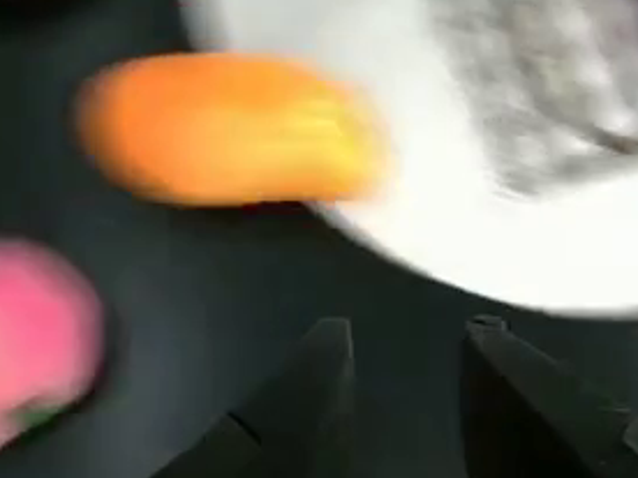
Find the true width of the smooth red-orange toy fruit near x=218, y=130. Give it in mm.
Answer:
About 62 mm.
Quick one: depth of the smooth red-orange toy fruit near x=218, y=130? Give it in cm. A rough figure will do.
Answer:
Close to 29 cm.
